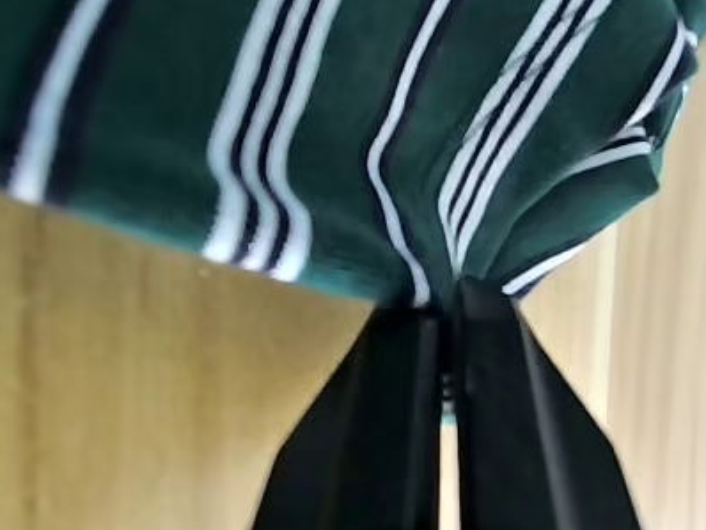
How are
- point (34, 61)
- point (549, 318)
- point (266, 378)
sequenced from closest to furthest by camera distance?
1. point (34, 61)
2. point (266, 378)
3. point (549, 318)

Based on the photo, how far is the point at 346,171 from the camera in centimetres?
9.2

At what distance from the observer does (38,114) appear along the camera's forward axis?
7.1cm

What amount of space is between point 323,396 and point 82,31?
0.186 ft

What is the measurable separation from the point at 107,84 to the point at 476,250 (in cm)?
7.2

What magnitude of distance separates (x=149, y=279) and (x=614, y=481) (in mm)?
68

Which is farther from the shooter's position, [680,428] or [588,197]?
[680,428]

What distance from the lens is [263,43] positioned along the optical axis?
0.083 metres

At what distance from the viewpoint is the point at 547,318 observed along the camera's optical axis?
12.9 cm

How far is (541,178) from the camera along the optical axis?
0.118 m

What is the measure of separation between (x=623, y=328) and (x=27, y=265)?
152 mm

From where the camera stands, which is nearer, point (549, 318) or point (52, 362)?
point (52, 362)

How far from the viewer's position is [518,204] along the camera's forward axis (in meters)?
0.116

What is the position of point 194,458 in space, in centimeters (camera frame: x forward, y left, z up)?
(9.2, 2.6, -3.2)

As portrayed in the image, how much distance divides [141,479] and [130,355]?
20mm

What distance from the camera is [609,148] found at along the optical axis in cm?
12.5

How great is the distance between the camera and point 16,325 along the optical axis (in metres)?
0.074

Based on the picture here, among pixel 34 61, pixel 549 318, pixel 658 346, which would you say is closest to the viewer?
pixel 34 61

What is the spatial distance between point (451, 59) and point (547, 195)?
40mm

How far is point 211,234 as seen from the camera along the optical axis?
8.2 centimetres

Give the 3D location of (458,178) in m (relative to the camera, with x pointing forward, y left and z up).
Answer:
(0.104, -0.021, 0.017)

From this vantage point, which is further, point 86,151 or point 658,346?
point 658,346

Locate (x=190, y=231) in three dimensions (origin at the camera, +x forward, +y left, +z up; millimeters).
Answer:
(81, 24, 5)
